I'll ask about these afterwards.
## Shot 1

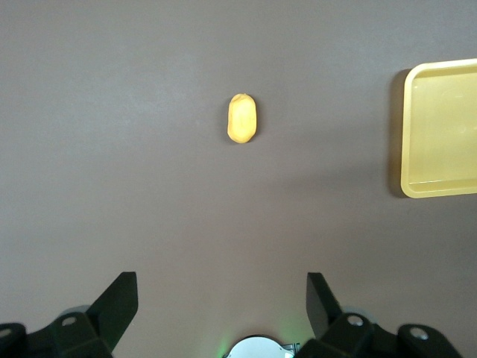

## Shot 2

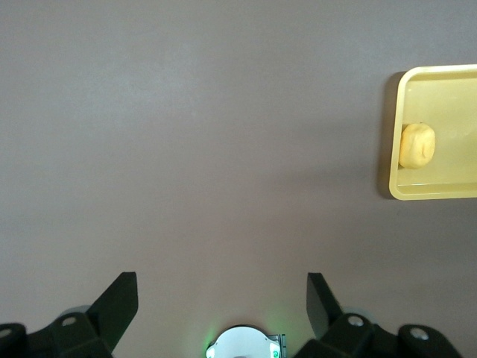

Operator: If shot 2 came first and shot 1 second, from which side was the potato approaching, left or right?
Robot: Right
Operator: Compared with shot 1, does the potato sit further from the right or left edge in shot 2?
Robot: Left
